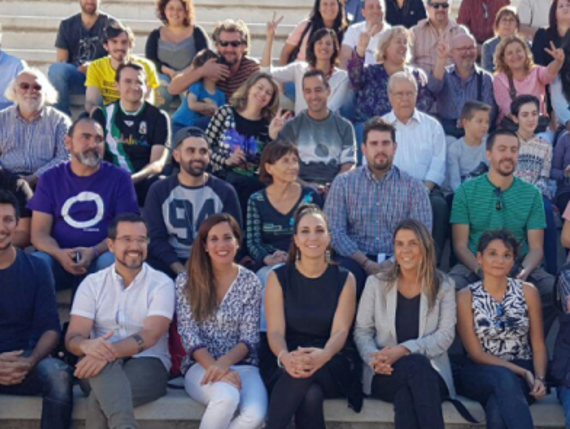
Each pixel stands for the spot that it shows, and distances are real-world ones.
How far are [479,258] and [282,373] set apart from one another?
1144mm

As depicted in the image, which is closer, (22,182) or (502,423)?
(502,423)

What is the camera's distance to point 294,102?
7975mm

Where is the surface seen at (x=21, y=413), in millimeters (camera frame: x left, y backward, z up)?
(1258, -5182, -953)

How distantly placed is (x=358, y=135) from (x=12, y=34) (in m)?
4.19

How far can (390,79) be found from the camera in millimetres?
7082

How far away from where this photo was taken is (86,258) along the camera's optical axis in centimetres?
596

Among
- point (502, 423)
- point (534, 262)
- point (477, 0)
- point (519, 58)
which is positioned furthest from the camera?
point (477, 0)

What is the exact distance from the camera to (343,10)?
876 centimetres

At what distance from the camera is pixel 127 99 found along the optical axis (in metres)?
7.10

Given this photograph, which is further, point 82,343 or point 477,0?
point 477,0

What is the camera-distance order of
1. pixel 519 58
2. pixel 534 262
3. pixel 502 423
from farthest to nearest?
pixel 519 58
pixel 534 262
pixel 502 423

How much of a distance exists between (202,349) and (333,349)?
2.09 ft

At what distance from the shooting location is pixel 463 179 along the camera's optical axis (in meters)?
6.96

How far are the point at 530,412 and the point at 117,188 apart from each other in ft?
8.98

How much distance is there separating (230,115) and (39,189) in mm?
1410

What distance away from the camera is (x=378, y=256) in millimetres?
5966

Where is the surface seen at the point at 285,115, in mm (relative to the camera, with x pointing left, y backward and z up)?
(-7, -7047, 644)

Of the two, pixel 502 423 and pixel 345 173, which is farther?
pixel 345 173

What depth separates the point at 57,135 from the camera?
7.12 m

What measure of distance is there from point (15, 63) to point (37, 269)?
3.31 metres

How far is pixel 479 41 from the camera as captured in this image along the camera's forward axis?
9376mm

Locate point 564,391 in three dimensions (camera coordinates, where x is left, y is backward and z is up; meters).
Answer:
(-1.29, -4.86, -0.82)
